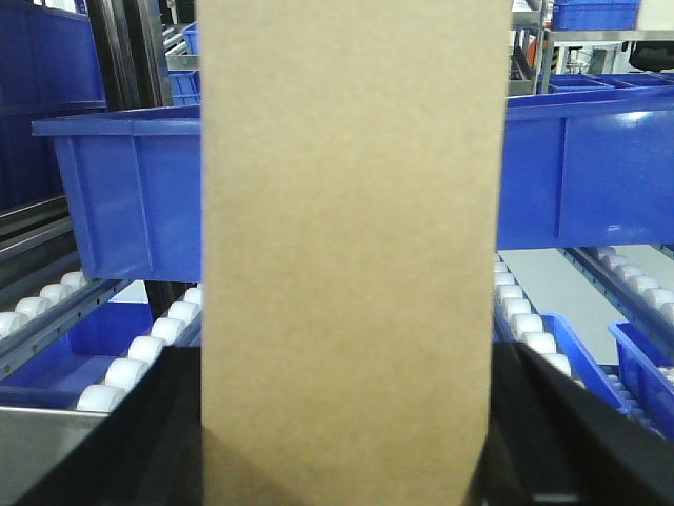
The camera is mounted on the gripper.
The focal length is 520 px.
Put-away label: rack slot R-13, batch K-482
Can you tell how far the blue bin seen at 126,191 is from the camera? Looks like 53.7 centimeters.
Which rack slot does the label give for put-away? Rack slot R-13
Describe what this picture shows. A plain tan, box-like object fills the middle of the view, with blue containers and metal racks fitted with rows of white rollers behind it.
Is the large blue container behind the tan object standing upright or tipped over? It is standing upright.
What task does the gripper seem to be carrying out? It seems to be handling a plain tan item near storage racks, perhaps to pick or place it.
